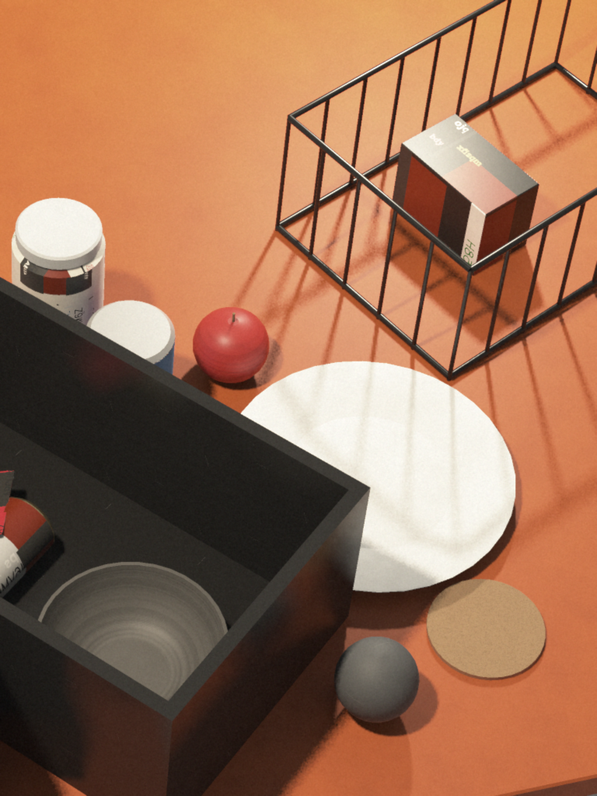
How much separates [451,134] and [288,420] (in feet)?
1.09

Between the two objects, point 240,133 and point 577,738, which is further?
point 240,133

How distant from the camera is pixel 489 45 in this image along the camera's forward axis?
2.47m

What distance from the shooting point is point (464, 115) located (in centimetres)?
239.3

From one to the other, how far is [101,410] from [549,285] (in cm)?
48.4

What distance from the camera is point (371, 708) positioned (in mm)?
1905

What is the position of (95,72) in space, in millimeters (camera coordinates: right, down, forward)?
(-197, -315, 2398)

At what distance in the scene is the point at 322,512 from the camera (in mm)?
1915

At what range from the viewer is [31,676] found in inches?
71.24

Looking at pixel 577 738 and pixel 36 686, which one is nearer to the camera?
pixel 36 686

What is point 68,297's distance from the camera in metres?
2.06

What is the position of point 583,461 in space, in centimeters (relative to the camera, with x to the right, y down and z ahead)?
(24.6, 5.5, 213.5)

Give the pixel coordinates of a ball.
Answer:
[376, 679]

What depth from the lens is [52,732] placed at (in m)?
1.85

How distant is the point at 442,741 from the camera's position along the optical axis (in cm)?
193.9

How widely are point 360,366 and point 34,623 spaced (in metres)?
0.50

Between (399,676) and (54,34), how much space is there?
838 mm

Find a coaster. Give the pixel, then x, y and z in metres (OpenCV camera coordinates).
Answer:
(485, 629), at (0.152, 0.188, 2.007)
